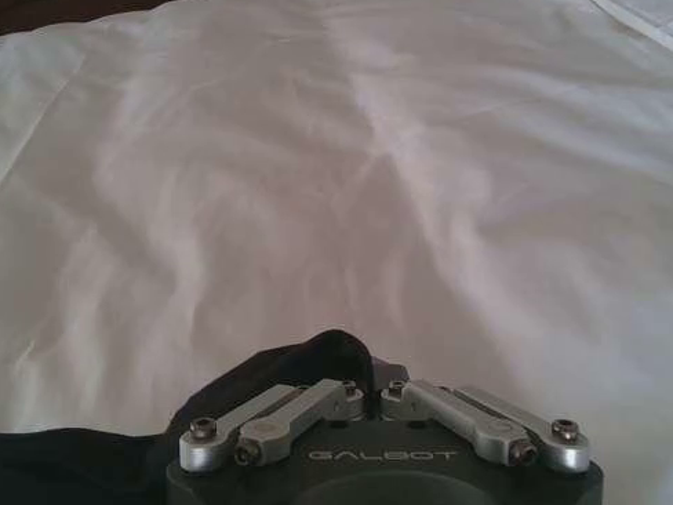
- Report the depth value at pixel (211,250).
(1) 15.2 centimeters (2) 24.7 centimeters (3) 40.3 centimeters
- (3) 40.3 centimeters
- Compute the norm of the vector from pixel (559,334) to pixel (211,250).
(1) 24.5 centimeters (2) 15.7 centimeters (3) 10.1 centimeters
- (1) 24.5 centimeters
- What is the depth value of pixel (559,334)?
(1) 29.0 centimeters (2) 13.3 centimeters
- (1) 29.0 centimeters
